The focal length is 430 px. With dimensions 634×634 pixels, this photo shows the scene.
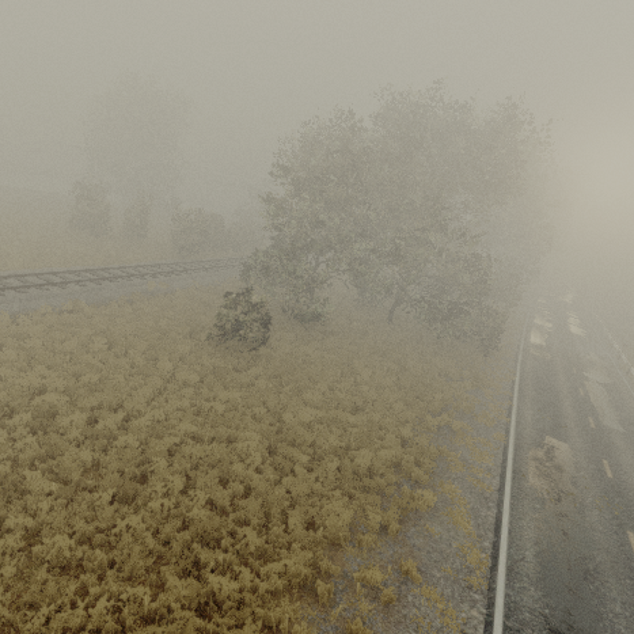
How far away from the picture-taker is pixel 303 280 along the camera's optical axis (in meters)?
22.9

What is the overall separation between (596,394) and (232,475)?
2454cm

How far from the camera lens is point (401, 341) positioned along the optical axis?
2782 cm

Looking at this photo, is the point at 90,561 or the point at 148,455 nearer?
the point at 90,561

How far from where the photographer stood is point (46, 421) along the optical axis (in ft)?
38.6

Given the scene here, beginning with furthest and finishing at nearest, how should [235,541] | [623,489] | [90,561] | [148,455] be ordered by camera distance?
[623,489] > [148,455] > [235,541] > [90,561]

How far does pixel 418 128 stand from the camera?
24434 millimetres

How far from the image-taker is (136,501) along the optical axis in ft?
34.5

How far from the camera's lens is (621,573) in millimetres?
11824

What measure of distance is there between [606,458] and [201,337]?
60.4 feet

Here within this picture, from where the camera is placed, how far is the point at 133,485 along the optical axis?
34.0 feet

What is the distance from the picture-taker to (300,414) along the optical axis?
15504mm

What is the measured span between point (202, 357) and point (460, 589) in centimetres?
1232

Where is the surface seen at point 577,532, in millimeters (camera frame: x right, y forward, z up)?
(7816, 13112, -6485)

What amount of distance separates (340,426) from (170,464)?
630 centimetres

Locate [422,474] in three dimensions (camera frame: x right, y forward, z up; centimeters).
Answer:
(340, 1397, -507)

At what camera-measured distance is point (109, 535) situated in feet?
30.7

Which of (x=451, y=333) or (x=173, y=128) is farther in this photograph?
(x=173, y=128)

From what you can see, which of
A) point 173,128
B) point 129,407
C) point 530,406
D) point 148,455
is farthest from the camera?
point 173,128

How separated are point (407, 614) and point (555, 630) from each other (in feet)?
11.0

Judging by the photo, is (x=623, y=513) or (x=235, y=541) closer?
(x=235, y=541)
